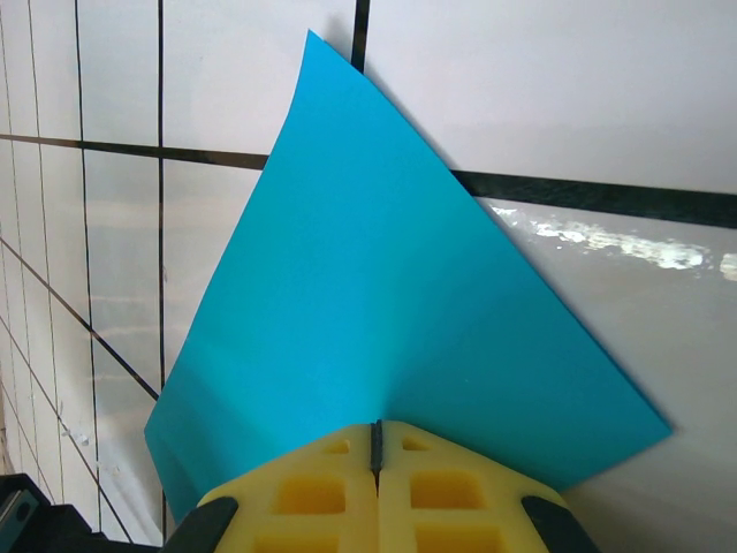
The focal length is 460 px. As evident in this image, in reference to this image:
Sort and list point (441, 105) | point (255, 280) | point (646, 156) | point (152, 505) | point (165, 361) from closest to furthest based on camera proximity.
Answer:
point (646, 156) → point (441, 105) → point (255, 280) → point (165, 361) → point (152, 505)

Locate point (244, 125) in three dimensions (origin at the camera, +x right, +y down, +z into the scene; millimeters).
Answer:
(-33, -42, 123)

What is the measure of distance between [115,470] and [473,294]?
251 mm

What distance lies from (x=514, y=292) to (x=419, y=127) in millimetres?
34

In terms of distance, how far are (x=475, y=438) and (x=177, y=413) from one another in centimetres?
13.2

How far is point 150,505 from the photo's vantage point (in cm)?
21.2

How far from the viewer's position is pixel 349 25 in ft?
0.303

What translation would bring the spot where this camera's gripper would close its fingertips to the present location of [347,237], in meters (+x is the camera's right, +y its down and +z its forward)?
(-0.007, -0.044, 0.005)

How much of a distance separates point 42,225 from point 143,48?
0.704 ft

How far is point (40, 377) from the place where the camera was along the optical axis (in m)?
0.377

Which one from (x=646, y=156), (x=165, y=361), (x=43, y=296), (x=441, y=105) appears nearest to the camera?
(x=646, y=156)

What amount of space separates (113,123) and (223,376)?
12.8 centimetres

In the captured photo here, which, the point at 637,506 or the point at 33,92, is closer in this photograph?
the point at 637,506

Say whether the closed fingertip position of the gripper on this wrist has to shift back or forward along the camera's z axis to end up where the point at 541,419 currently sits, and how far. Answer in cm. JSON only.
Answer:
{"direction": "back", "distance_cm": 2.2}

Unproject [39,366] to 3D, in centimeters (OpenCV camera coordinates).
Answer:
(-27.4, 7.1, 37.6)

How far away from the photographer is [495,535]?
57 millimetres

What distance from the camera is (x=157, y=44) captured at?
0.514 ft

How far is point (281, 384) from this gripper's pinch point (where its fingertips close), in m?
0.040

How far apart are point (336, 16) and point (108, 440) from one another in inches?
9.91

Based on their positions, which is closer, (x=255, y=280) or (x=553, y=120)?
(x=553, y=120)

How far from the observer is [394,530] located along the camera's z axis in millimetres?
56

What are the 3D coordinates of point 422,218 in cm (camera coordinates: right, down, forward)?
(1.0, -1.2, 8.3)

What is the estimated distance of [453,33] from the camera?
76 mm

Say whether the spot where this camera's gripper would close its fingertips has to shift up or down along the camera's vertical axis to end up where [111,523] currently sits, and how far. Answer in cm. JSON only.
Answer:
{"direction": "down", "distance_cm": 10.9}

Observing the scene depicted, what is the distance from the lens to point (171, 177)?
159 mm

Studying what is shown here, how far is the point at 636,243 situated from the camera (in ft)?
0.197

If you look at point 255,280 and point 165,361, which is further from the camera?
point 165,361
